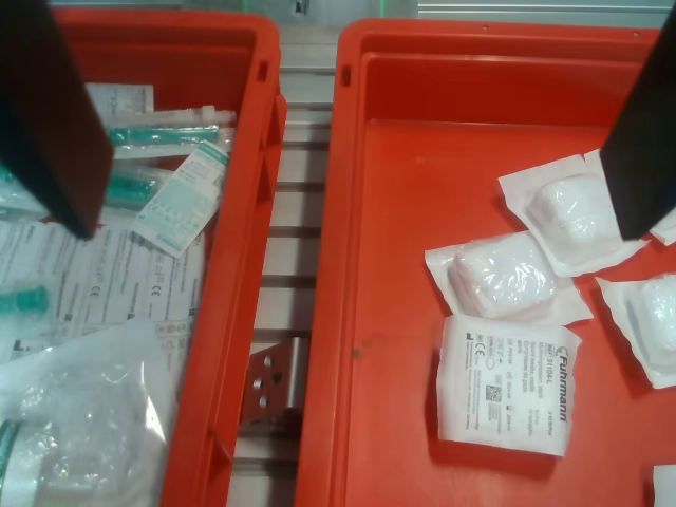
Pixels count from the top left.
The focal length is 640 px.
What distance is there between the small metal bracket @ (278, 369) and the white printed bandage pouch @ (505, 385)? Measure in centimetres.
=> The vector from the small metal bracket @ (278, 369) to the white printed bandage pouch @ (505, 385) has a length of 12.5 centimetres.
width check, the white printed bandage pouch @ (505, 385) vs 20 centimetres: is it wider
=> Nope
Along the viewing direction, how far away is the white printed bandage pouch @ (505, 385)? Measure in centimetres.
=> From the look of it, the white printed bandage pouch @ (505, 385) is 35.3 centimetres from the camera.
